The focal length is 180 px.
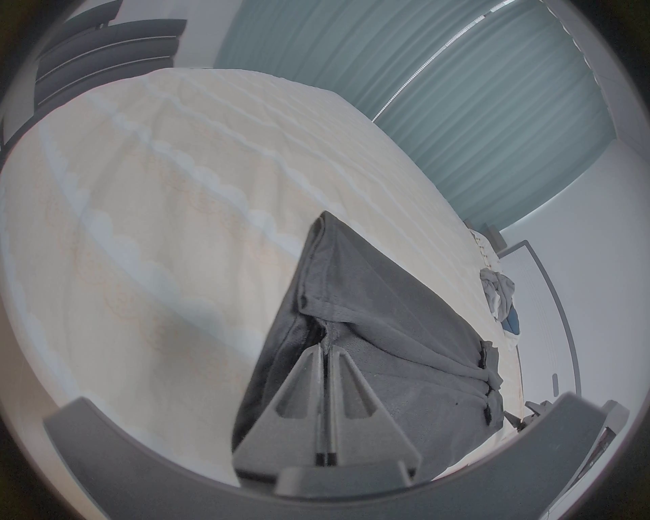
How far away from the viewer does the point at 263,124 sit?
0.636 feet

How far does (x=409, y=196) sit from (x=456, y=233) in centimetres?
44.1

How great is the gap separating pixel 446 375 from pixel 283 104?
20.72 inches

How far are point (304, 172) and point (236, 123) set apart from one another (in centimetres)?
10.9

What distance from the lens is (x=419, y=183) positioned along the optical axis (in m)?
0.625

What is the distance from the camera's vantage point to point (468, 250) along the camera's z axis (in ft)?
2.212

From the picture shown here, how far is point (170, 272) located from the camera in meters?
0.076

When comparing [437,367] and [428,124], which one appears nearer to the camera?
[437,367]

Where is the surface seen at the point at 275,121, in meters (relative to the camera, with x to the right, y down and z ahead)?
(-0.073, -0.210, 0.218)

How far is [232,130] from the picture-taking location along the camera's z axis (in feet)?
0.505

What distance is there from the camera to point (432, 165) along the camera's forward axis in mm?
1224

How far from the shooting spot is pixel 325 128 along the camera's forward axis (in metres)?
0.314

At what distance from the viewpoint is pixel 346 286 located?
0.441 feet

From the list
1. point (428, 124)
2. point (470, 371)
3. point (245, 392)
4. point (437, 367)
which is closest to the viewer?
point (245, 392)

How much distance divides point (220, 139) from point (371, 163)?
314 mm

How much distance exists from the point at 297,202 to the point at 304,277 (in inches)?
2.94

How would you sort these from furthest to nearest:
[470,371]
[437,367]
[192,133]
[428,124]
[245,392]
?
[428,124] → [470,371] → [437,367] → [192,133] → [245,392]

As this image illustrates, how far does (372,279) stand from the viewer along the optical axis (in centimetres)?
15.4

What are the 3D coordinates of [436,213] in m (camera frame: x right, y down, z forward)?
(0.386, -0.162, 0.532)

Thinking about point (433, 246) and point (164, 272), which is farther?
point (433, 246)

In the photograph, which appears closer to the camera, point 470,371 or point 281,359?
point 281,359

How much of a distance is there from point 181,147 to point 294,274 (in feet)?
0.480

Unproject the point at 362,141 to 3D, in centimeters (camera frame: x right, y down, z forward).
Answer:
(10.5, -32.7, 42.2)
